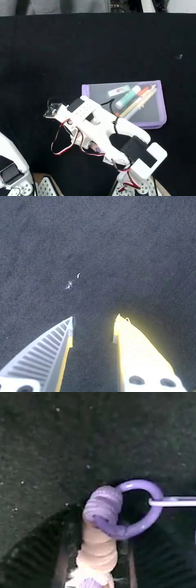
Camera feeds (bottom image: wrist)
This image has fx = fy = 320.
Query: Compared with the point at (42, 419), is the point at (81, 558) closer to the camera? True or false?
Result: False
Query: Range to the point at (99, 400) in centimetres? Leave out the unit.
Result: 9.4
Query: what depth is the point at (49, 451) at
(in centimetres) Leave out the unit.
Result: 11.1
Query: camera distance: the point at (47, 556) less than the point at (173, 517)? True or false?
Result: True
